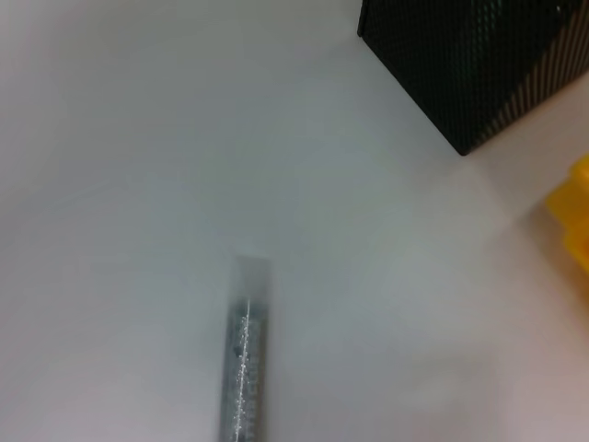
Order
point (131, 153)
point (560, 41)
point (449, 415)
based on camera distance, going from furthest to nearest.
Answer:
point (131, 153), point (449, 415), point (560, 41)

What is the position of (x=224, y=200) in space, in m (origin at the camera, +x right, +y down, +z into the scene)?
(-0.030, -0.009, 0.217)

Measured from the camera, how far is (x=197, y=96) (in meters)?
0.229

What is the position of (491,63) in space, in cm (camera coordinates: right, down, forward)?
(6.0, -5.0, 17.7)

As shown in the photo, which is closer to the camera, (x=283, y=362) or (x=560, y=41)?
(x=560, y=41)

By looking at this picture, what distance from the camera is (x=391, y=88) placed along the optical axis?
0.767ft

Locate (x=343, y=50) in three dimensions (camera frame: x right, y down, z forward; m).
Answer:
(0.018, -0.073, 0.238)

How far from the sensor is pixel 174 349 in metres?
0.199

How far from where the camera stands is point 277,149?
22.4 centimetres

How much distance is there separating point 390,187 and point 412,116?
3.3 cm

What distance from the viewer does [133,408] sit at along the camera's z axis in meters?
0.193

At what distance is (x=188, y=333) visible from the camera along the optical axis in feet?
0.660

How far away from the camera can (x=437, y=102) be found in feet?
0.713

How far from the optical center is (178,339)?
0.200 metres

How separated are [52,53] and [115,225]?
8.1 cm

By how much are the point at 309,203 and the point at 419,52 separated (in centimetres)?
6.9

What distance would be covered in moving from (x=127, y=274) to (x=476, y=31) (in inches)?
5.73

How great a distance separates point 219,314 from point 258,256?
0.026 metres

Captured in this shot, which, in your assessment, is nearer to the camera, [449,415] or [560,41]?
[560,41]

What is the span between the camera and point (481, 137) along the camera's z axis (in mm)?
212

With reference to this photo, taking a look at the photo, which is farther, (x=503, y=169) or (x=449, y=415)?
(x=503, y=169)

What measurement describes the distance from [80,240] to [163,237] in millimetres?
30

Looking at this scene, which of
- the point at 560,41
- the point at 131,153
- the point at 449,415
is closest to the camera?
the point at 560,41
